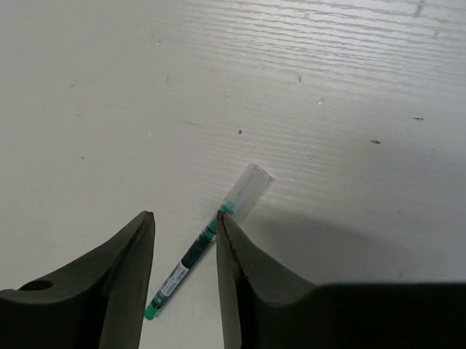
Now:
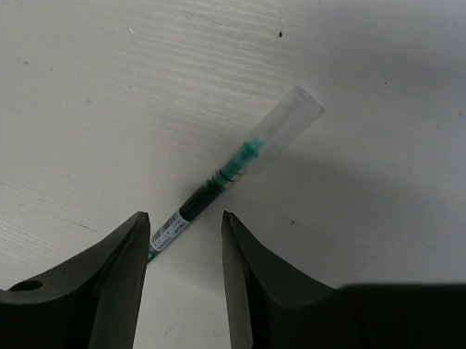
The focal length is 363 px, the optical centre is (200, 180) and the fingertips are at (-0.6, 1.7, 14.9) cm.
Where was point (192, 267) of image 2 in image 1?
[193, 314]
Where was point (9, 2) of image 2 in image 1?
[76, 120]
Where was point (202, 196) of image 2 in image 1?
[196, 247]
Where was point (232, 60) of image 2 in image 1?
[212, 150]
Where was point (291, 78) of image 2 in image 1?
[249, 159]
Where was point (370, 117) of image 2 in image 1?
[304, 182]
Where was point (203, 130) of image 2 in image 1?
[195, 198]
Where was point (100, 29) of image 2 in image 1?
[130, 134]
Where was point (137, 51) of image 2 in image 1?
[152, 146]
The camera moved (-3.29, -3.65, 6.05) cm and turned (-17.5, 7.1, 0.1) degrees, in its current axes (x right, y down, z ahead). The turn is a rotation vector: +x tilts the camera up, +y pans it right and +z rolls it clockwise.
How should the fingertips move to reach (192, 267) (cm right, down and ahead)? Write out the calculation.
In image 1: (193, 314)
Lens distortion: small
Without the rotation = (193, 314) rotated by (17.5, -7.1, -0.1) degrees = (149, 198)
Shift in y = 198 − 267 = -69 px
Pixels from centre = 198 − 180 = 18 px
Depth = (focal length × move down − pixels from centre × move ahead) ÷ shift = (363 × (-3.65) − 18 × 6.05) ÷ (-69) = (-1324.95 − 108.9) ÷ (-69) = -1433.85 ÷ (-69) = 20.8 cm
Right of the camera = (x − centre x) × depth ÷ focal length = (192 − 200) × 20.8 ÷ 363 = -0.5 cm
Down from the camera = (y − centre y) × depth ÷ focal length = (267 − 180) × 20.8 ÷ 363 = 5.0 cm
From the fingertips = (right, down, depth) − fingertips = (-0.5, 5.0, 20.8) − (-0.6, 1.7, 14.9) = (0.1, 3.3, 5.9) cm
Between the fingers? no
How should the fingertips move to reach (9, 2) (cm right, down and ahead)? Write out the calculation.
In image 1: (76, 120)
Lens distortion: small, but there's too little parallax to triangulate reliably
Depth ≈ 16.5 cm
Right of the camera ≈ -8.8 cm
Down from the camera ≈ -8.2 cm
From the fingertips = (right, down, depth) − fingertips = (-8.8, -8.2, 16.5) − (-0.6, 1.7, 14.9) = (-8.2, -9.9, 1.6) cm
Between the fingers? no
